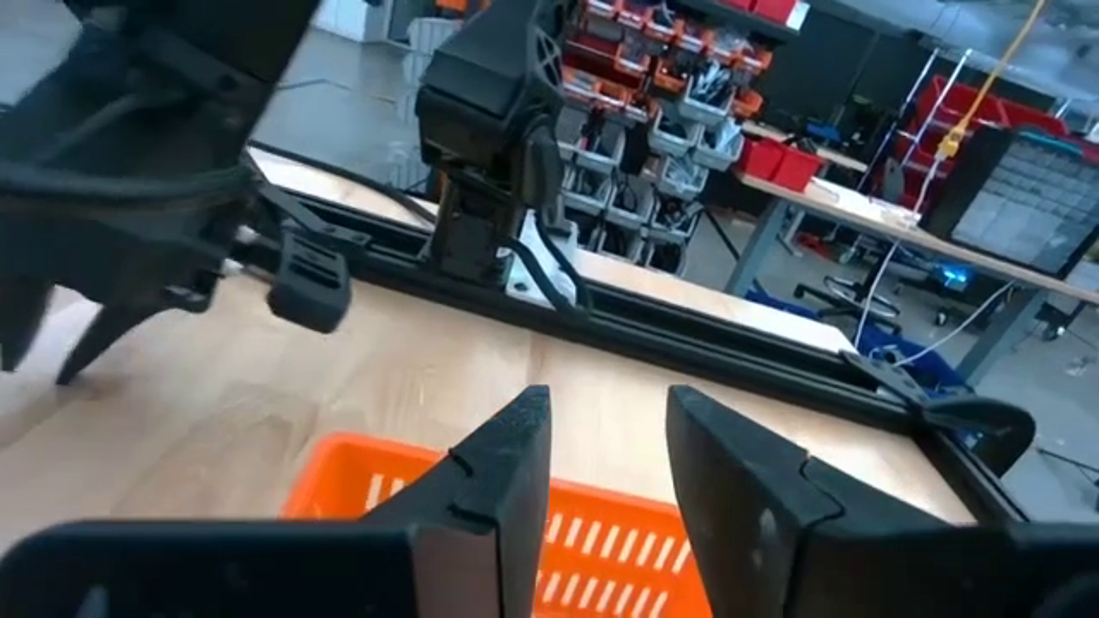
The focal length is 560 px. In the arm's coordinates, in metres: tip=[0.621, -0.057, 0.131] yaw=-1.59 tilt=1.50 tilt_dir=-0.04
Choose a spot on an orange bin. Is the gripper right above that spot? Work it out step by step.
Orange bin: pixel (615, 567)
Spot straight below the gripper: below the picture
Gap right in the picture ~ 0.042 m
Gap up in the picture ~ 0.052 m
Picture right, in the arm's axes = (cos(yaw), sin(yaw)) = (cos(-1.59), sin(-1.59)) = (-0.019, -1.000)
Picture up, in the arm's axes = (-sin(yaw), cos(yaw)) = (1.000, -0.019)
Move = gap right * picture right + gap up * picture up = 0.042 * (-0.019, -1.000) + 0.052 * (1.000, -0.019) = (0.051, -0.043) m
Goal = tip + move = (0.621, -0.057) + (0.051, -0.043) = (0.672, -0.100) m
Length of the move = sqrt(0.051**2 + (-0.043)**2) = 0.067 m
Lined up (within 0.02 m)? 0.067 >= 0.02, so no
